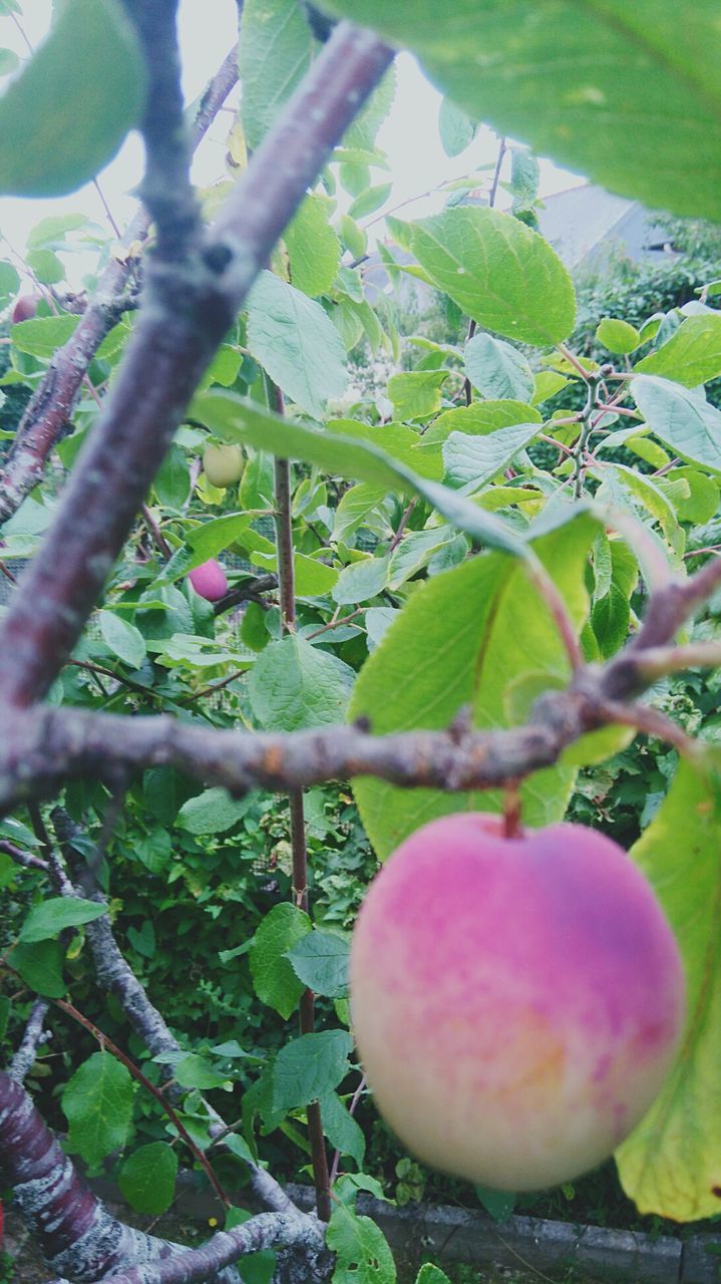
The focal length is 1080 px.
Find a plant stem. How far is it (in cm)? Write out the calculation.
Position in the image: (294, 798)
Endpoints: (269, 381), (320, 1216)
Size in pixels = sqrt((320 - 269)^2 + (1216 - 381)^2) = 837 px
Real size: about 37.0 cm
Distance from the camera = focal length * real size / size in pixels = 1080 * 37.0 / 837 = 47.7 cm
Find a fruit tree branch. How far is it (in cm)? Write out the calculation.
Position in the image: (149, 1012)
Endpoints: (53, 812), (272, 1209)
Size in pixels = sqrt((272 - 53)^2 + (1209 - 812)^2) = 453 px
Real size: about 24.8 cm
Distance from the camera = focal length * real size / size in pixels = 1080 * 24.8 / 453 = 59.1 cm
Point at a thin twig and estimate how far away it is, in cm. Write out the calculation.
Position in the image: (150, 1089)
Endpoints: (65, 999), (230, 1207)
Size in pixels = sqrt((230 - 65)^2 + (1207 - 999)^2) = 265 px
Real size: about 13.1 cm
Distance from the camera = focal length * real size / size in pixels = 1080 * 13.1 / 265 = 53.4 cm
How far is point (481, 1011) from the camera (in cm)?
20.9
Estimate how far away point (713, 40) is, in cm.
20.8
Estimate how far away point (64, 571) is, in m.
0.190
